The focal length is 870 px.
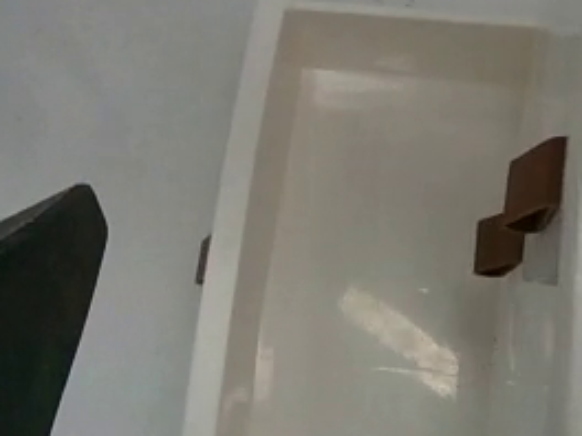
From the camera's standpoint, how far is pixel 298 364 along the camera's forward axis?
43.4cm

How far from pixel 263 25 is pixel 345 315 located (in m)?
0.148

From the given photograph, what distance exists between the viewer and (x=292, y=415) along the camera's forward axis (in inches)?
16.87

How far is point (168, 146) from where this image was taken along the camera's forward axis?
0.470m

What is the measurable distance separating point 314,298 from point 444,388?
3.04 inches

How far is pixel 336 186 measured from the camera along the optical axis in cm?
45.3

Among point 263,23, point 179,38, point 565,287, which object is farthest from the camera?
point 179,38

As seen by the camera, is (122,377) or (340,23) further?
(122,377)

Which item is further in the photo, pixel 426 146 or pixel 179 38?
pixel 179 38

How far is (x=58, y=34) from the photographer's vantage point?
0.494 metres

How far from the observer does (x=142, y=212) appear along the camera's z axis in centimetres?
46.3

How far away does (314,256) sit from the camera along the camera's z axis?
0.446m

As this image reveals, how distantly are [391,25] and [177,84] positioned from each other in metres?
0.134

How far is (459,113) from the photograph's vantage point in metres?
0.451

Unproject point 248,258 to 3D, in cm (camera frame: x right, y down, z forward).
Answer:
(-1.8, 1.8, 39.8)

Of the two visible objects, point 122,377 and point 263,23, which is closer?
point 263,23

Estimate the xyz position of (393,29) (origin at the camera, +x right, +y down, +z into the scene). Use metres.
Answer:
(0.049, -0.090, 0.406)

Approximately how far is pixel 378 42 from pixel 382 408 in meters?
0.178

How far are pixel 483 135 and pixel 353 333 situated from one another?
0.122m

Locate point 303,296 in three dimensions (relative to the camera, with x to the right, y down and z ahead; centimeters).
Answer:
(0.7, 3.8, 44.2)

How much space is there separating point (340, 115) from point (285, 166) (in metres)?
0.040

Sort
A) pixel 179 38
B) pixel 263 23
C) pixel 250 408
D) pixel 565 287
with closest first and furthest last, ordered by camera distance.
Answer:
pixel 565 287 → pixel 263 23 → pixel 250 408 → pixel 179 38

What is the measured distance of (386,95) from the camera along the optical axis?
1.507 feet
